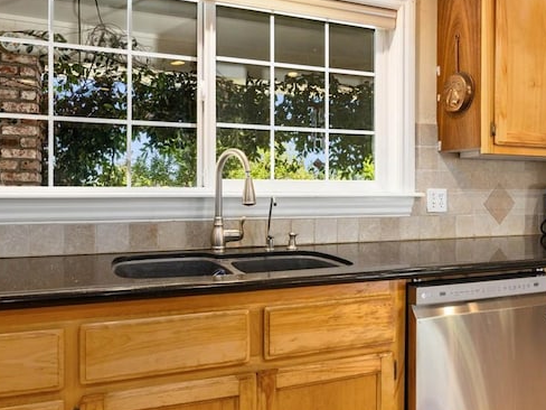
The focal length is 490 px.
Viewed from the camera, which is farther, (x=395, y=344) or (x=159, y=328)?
(x=395, y=344)

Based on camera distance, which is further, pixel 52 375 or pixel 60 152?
pixel 60 152

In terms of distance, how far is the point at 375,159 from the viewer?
7.72 feet

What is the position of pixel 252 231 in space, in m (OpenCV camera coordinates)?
(-0.09, 0.11, 2.06)

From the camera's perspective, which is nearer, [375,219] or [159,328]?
[159,328]

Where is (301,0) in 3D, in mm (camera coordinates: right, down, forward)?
(123, -881, 2096)

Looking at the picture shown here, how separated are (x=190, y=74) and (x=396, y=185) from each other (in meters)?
1.07

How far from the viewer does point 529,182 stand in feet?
8.54

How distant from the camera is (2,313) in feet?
3.84

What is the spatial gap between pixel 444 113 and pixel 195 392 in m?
1.70

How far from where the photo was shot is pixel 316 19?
2206 mm

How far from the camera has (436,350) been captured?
5.12ft

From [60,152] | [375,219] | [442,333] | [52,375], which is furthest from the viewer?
[375,219]

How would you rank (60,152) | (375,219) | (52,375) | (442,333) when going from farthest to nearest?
(375,219), (60,152), (442,333), (52,375)

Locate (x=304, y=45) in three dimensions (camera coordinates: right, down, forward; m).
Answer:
(0.15, -0.74, 2.24)

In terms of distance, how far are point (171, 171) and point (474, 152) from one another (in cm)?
139

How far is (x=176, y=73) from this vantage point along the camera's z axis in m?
2.02

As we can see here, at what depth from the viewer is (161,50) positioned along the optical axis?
1999mm

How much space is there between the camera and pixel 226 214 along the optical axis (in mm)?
2015

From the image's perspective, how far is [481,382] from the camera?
162cm

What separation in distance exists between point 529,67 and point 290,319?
5.40 ft

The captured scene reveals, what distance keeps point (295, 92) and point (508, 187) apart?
1241 millimetres

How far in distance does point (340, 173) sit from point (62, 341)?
1472mm
